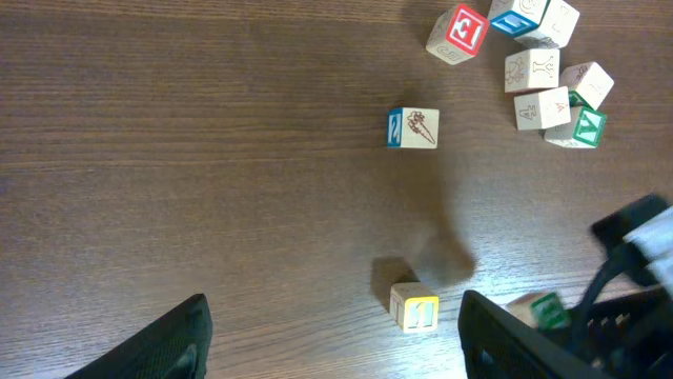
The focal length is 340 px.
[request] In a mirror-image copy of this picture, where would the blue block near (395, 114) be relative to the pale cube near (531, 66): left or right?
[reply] right
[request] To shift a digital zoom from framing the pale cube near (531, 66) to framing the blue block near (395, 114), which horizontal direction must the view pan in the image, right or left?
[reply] left
